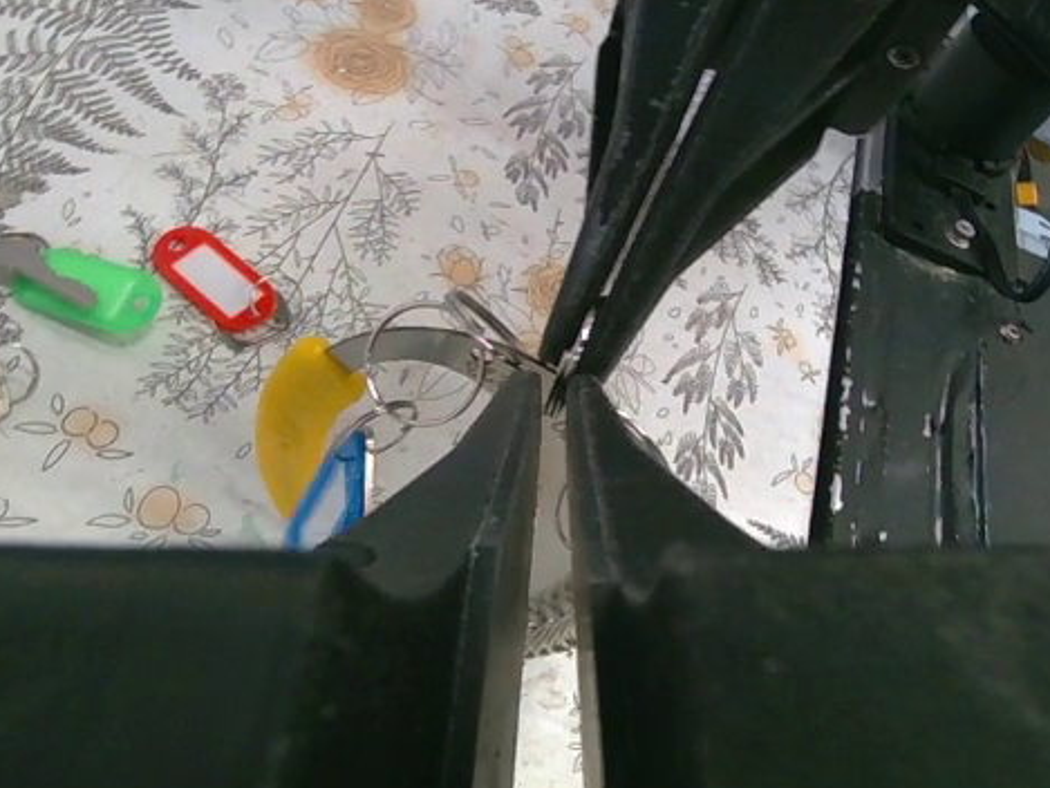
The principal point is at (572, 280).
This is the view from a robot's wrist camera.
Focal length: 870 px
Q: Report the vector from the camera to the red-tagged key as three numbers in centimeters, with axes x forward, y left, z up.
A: [29.5, 12.8, 0.6]
